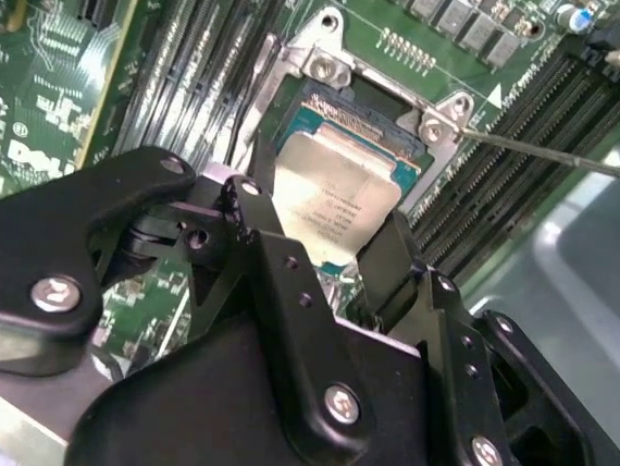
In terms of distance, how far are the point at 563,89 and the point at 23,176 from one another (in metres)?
0.208

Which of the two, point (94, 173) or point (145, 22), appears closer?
point (94, 173)

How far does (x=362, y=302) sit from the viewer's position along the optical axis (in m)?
0.203

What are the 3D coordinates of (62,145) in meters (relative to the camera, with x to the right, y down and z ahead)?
(-0.096, -0.034, 0.161)

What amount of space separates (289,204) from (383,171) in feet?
0.107

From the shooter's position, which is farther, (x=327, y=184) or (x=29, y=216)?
(x=327, y=184)

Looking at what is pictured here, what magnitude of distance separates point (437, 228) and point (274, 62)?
0.313 feet

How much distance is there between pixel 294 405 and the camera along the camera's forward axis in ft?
0.200

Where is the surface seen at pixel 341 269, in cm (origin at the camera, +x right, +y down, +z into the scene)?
(1.1, 1.4, 16.2)

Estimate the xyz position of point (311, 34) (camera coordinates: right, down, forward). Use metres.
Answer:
(0.001, -0.067, 0.142)

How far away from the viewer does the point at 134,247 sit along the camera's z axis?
0.097m

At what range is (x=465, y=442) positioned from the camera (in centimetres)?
6.9

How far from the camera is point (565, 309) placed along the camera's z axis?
0.163 m

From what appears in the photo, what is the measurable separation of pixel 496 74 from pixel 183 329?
17.8cm

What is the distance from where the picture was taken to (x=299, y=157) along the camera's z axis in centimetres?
13.6

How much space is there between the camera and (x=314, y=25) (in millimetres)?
141

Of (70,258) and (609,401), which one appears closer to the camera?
(70,258)

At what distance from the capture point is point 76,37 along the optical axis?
14.1 cm

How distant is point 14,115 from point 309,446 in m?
0.163

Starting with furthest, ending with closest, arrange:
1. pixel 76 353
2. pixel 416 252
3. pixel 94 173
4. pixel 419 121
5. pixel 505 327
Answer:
1. pixel 419 121
2. pixel 416 252
3. pixel 505 327
4. pixel 94 173
5. pixel 76 353

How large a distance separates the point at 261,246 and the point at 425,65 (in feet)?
0.334

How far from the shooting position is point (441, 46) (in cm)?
14.7

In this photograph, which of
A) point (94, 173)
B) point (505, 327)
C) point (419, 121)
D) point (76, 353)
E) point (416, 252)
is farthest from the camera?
point (419, 121)
